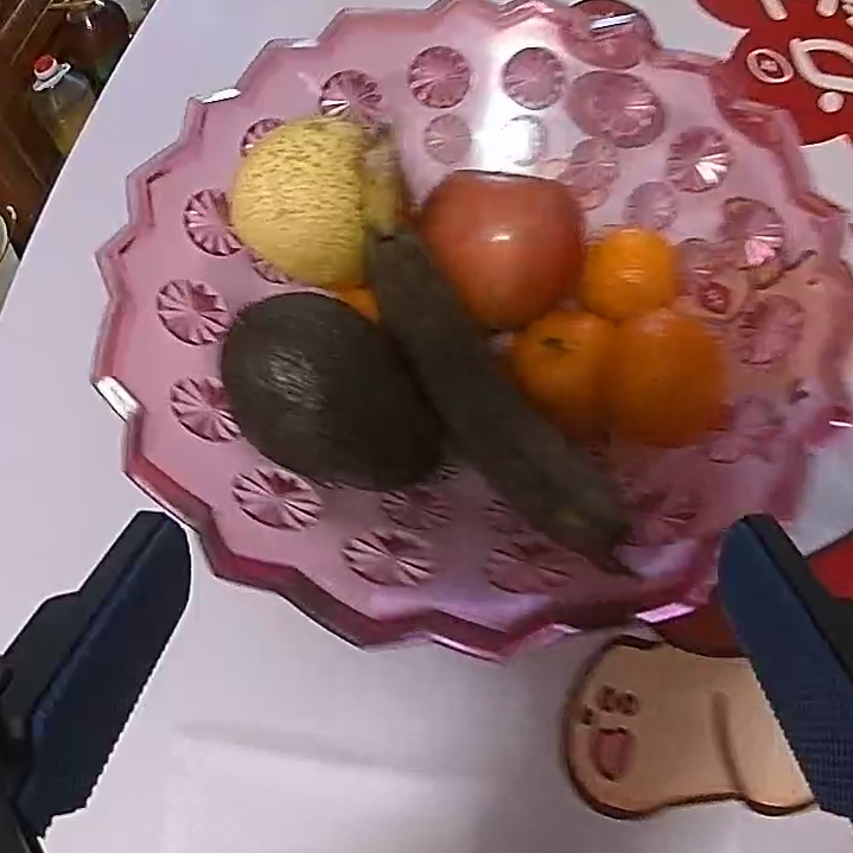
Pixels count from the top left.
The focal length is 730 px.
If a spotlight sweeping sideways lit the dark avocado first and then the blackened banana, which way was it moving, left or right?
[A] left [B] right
[B] right
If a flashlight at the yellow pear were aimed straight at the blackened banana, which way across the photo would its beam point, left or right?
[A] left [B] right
[B] right
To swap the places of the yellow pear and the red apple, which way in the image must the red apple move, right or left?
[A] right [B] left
[B] left
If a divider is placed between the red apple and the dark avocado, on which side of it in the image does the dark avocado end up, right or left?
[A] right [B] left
[B] left
